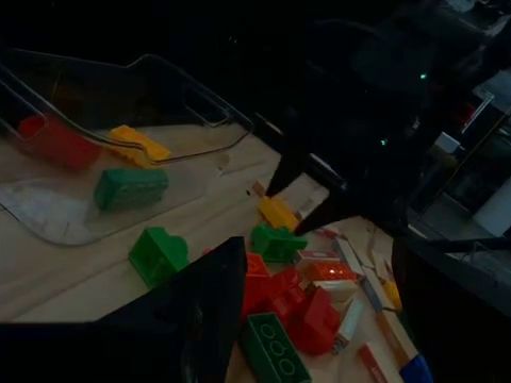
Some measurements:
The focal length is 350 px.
(1) Would you say the bright green studded brick at (278, 244) is wider than 2.2 cm?
Solution: Yes.
(2) Range to the yellow brick at (129, 132)?
Solution: Looks like 40.8 cm.
